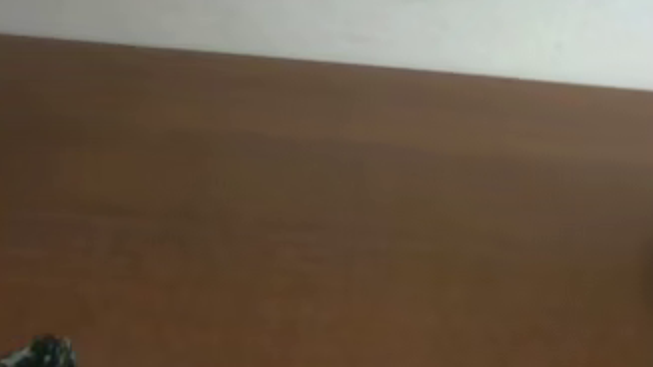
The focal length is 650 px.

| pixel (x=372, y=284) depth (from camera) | 363 mm |
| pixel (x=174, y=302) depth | 350 mm |
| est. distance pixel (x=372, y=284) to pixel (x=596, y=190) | 193 mm |
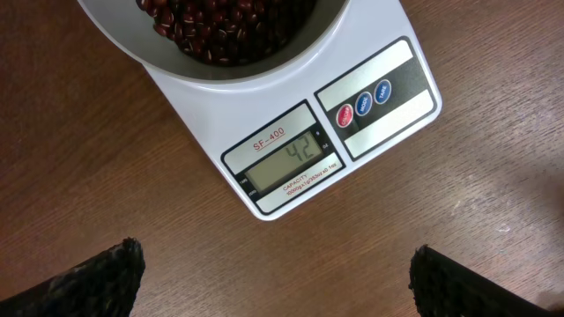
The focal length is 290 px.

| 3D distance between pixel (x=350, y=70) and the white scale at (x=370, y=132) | 44 mm |
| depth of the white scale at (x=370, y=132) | 195 mm |
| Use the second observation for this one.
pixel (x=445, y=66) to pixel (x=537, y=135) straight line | 92 mm |
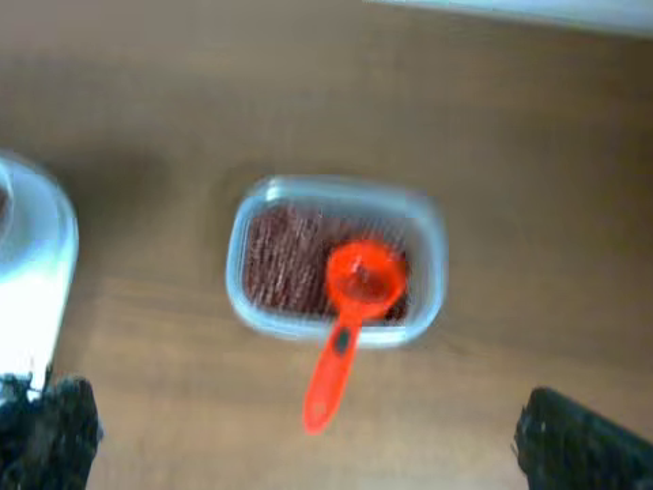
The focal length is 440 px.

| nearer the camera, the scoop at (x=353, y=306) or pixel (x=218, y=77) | the scoop at (x=353, y=306) |
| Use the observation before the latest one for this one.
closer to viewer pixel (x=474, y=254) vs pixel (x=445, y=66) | pixel (x=445, y=66) |
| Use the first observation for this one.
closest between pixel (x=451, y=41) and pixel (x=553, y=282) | pixel (x=553, y=282) |
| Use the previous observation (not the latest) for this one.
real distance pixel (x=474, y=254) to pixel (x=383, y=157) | 117 mm |
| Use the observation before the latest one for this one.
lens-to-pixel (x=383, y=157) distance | 216 mm |
